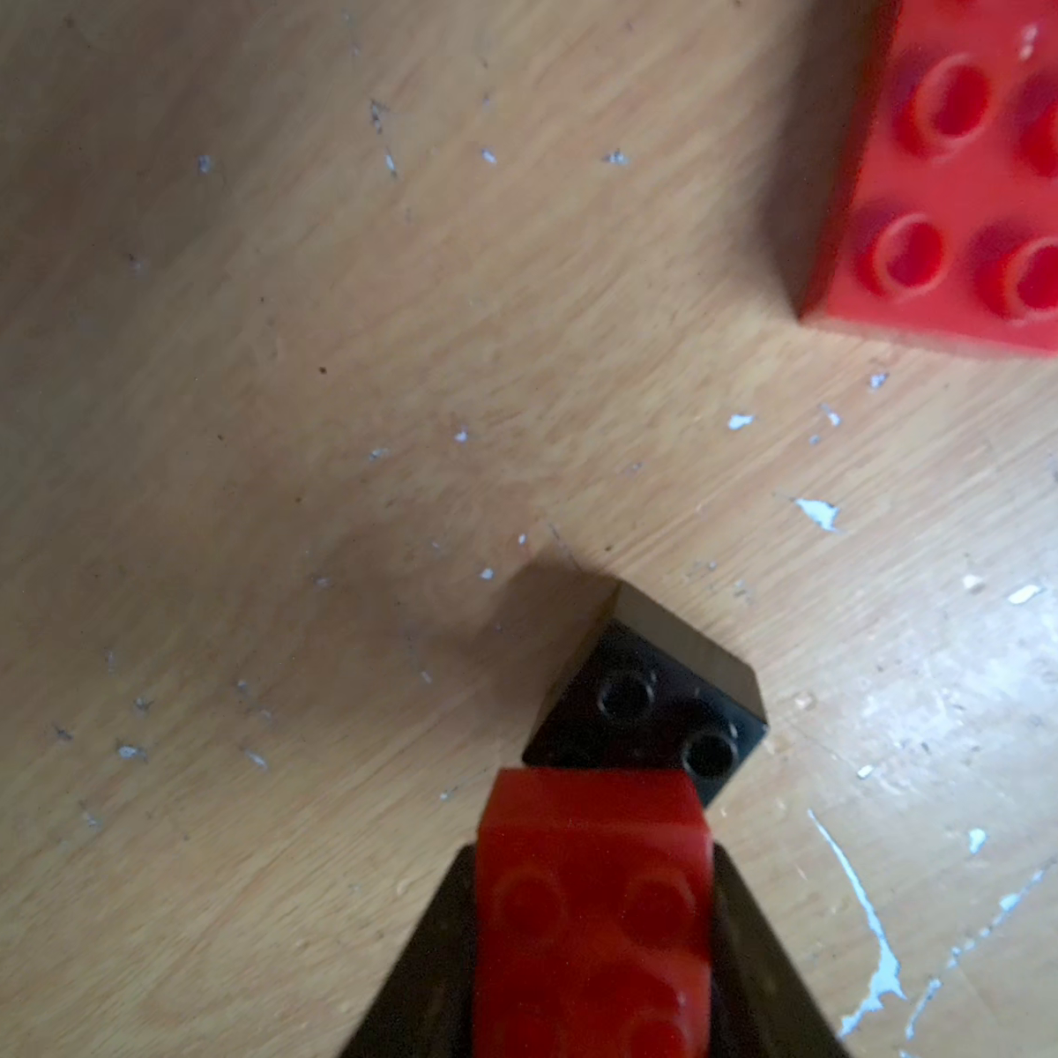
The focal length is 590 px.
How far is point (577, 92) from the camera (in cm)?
9.7
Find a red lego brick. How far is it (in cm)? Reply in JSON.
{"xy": [592, 843], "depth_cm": 7.9}
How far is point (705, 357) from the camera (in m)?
0.104
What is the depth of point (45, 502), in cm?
12.8
